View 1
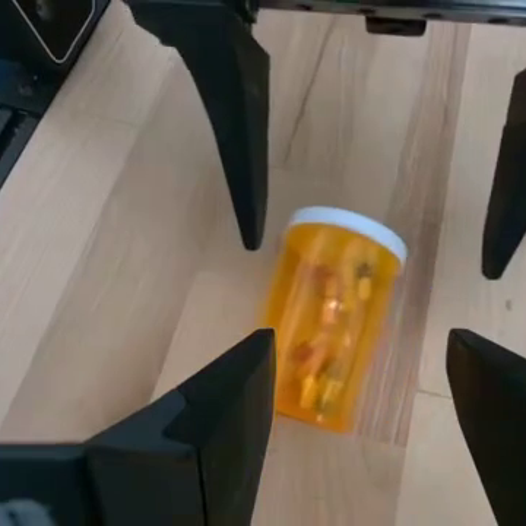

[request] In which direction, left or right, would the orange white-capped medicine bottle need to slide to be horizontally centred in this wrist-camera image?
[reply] left
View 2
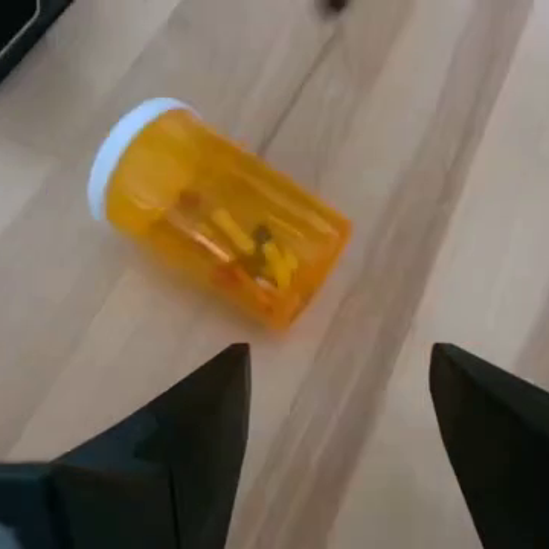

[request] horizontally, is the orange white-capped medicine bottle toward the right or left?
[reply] left
